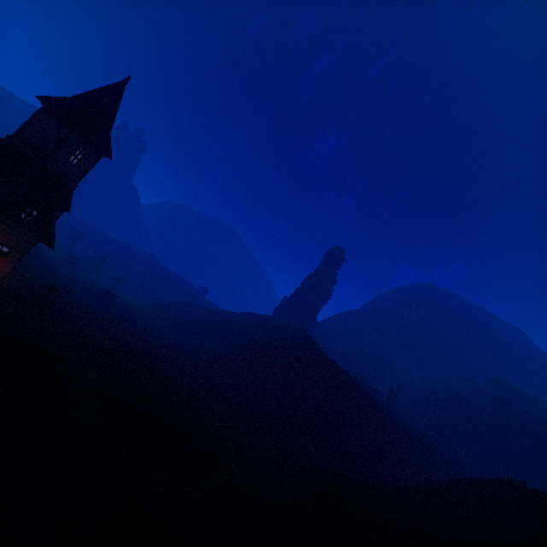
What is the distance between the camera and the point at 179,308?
2542 inches

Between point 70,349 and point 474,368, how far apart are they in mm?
94500

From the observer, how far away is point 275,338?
154 ft

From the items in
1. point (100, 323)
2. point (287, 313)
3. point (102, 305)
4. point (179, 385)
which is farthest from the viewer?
point (287, 313)

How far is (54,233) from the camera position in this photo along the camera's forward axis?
68.1ft

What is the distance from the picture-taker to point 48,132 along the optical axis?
19.2 m

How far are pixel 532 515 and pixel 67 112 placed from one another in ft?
123

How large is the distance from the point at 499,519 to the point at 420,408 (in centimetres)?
4410

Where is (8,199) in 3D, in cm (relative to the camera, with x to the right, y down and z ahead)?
(-1698, -473, 1750)

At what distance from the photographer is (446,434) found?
45531 mm

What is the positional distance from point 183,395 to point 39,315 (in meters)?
12.7

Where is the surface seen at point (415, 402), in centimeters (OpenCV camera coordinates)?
(2886, 2609, 5547)

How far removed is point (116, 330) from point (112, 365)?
42.5ft

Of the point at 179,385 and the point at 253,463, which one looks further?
the point at 179,385

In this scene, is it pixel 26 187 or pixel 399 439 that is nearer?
pixel 26 187

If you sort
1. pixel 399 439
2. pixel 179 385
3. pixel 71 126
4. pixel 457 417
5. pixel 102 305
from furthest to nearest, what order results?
pixel 457 417, pixel 102 305, pixel 399 439, pixel 179 385, pixel 71 126

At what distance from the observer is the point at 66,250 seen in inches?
2702

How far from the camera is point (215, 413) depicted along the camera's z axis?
2391 centimetres

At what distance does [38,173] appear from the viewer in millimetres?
18406

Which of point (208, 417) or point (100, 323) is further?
point (100, 323)

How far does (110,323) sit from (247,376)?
59.8 feet

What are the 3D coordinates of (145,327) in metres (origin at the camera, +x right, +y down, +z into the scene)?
(-20.75, 8.81, 44.41)

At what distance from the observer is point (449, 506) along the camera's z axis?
16688 millimetres
